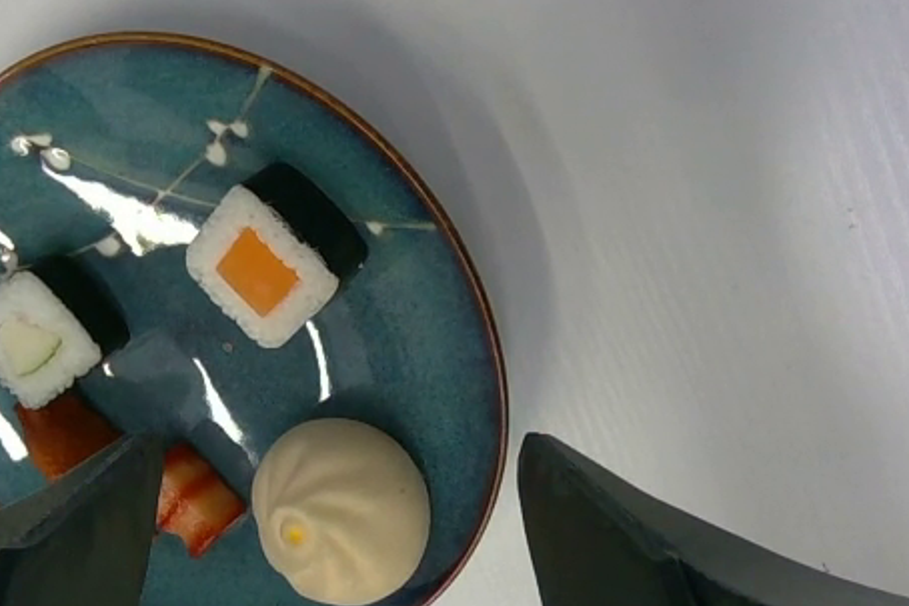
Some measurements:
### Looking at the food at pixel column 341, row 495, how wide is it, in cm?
I'd say 5.3 cm.

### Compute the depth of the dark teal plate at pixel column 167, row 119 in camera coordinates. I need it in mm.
About 230 mm from the camera.

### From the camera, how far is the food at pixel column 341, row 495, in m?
Somewhere near 0.226 m.

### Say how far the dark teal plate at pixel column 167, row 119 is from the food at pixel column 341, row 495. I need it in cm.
About 12.1 cm apart.

